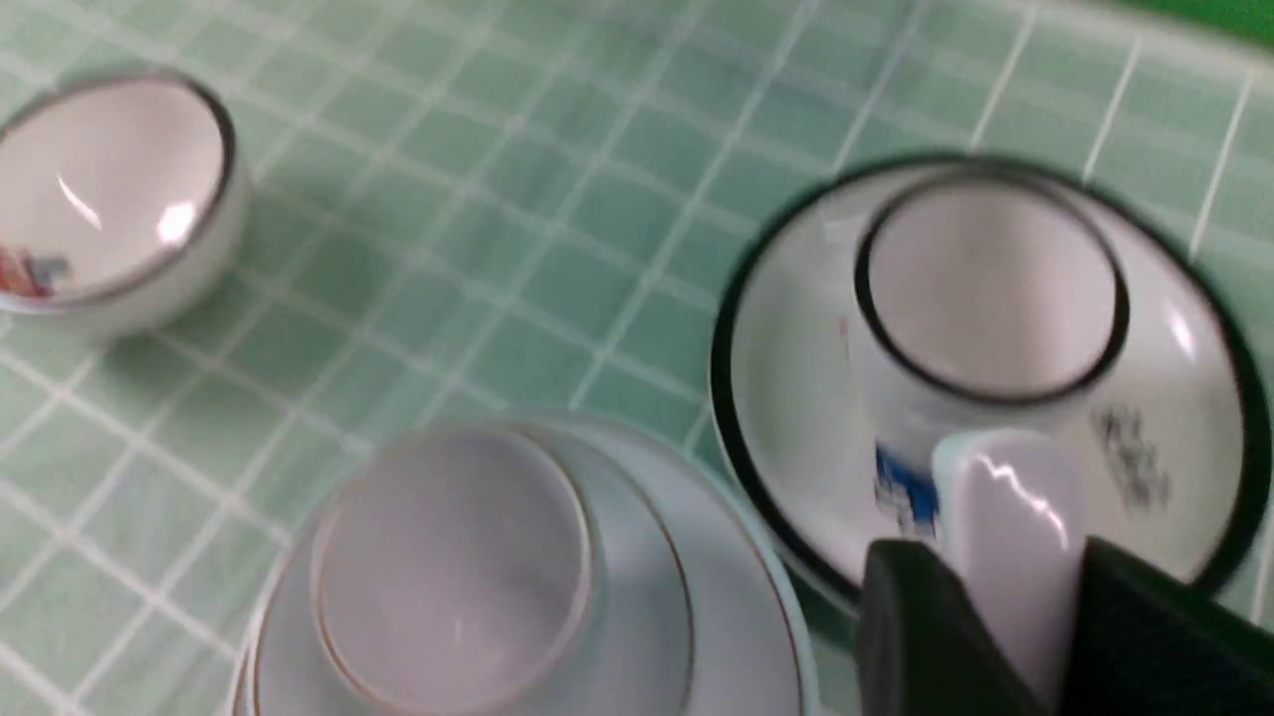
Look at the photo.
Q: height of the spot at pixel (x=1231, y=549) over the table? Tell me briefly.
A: Its height is 2.0 cm.
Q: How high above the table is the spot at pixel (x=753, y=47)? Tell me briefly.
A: It's 0.0 cm up.
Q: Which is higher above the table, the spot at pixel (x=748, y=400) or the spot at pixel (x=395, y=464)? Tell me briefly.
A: The spot at pixel (x=395, y=464) is higher.
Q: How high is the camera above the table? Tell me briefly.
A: The camera is at 31.0 cm.
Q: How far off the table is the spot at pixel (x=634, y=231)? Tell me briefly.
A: Its height is 0.0 cm.
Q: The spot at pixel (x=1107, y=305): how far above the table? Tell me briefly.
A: Its height is 8.2 cm.
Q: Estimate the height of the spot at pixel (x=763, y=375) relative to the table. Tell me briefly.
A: It's 1.7 cm up.
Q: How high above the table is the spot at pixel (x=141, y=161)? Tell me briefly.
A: Its height is 2.5 cm.
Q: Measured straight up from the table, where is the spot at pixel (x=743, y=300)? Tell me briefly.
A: Its height is 2.1 cm.
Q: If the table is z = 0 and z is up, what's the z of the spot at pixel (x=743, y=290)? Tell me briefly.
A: Its height is 2.2 cm.
